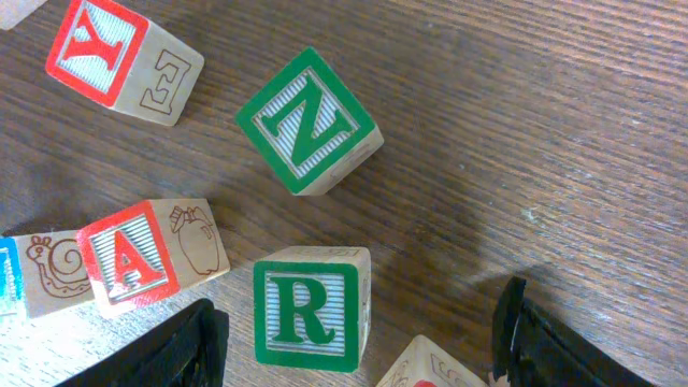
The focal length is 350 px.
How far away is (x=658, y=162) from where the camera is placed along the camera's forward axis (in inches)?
4.23

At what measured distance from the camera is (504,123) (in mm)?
116

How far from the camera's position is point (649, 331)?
0.352 ft

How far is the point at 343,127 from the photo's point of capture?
9.4 centimetres

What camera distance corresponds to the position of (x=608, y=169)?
0.110 metres

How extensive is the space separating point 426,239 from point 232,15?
0.367ft

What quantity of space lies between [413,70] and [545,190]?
6.0cm

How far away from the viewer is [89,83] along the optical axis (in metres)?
0.110

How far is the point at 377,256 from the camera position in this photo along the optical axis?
0.404 ft

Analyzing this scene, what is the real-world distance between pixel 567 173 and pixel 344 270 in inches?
3.13

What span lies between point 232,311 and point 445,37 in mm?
127

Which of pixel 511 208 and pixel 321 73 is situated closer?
pixel 321 73

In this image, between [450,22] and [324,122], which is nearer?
[324,122]

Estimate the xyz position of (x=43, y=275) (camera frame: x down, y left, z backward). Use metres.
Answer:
(0.030, 0.105, -0.122)

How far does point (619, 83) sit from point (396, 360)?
0.117 metres

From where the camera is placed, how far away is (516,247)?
11.5 cm

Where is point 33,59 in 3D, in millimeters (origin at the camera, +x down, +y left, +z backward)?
(-59, 136, -153)

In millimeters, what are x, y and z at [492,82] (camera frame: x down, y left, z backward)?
(-37, -51, -117)

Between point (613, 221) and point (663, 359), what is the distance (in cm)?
4.4

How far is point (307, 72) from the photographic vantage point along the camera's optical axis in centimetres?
9.6

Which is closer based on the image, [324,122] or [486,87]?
[324,122]
